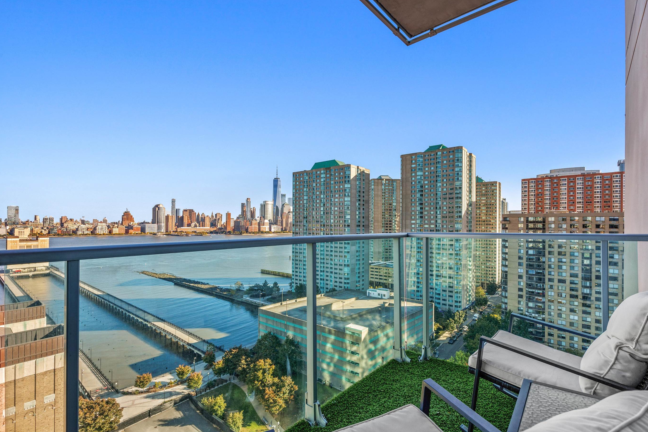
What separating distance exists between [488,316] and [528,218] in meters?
3.42

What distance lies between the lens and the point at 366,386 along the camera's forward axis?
8.50ft

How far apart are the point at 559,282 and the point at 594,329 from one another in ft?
1.38

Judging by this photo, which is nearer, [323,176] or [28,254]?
[28,254]

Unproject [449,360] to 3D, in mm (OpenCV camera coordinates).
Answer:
(1234, 1423, 3035)

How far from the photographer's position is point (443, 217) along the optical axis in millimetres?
10185

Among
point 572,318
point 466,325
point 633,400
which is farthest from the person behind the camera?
point 466,325

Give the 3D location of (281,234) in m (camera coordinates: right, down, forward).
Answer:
(-0.31, 0.14, 2.33)

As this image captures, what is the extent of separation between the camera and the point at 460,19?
2.74m

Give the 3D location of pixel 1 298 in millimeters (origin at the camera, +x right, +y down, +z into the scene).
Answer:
(-1088, 278, 1039)

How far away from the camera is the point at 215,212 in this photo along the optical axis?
8.61 m

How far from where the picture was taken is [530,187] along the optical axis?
8.22 metres

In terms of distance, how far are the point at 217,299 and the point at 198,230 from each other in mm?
3924

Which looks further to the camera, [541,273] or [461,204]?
[461,204]

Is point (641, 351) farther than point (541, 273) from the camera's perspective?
No

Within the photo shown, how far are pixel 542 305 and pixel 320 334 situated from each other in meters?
1.93

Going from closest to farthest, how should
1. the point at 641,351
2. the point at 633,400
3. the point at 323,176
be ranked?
1. the point at 633,400
2. the point at 641,351
3. the point at 323,176

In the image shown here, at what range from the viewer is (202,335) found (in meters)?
1.57

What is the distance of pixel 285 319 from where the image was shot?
2.05m

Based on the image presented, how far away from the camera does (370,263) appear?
2.93 meters

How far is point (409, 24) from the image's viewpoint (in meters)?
2.84

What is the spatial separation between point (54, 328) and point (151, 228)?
3584 millimetres

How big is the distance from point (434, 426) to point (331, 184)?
41.1 feet
